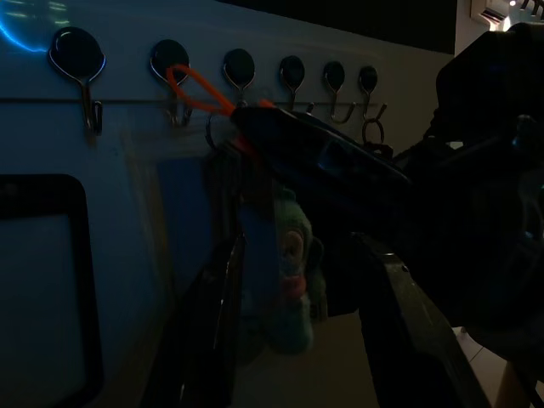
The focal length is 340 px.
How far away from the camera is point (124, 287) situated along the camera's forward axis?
175 millimetres

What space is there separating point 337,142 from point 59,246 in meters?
0.13

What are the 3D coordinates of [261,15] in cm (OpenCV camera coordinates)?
(-1.0, -11.6, 21.0)

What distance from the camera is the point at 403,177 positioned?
126mm

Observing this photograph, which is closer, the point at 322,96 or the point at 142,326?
the point at 142,326

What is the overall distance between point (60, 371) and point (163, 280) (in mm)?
59

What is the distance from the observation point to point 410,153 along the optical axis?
0.14m

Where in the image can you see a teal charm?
(286,275)

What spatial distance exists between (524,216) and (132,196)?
16.5 cm

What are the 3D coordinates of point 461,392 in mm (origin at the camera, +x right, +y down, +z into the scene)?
(32, 32, 61)

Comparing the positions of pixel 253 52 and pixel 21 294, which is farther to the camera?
pixel 253 52

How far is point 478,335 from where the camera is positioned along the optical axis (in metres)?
0.15

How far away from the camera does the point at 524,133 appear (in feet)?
0.32

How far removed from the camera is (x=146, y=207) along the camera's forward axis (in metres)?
0.18

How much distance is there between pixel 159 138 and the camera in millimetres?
178

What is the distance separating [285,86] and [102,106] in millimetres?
113

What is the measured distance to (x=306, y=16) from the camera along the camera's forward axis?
234mm

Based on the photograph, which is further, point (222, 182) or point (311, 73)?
point (311, 73)
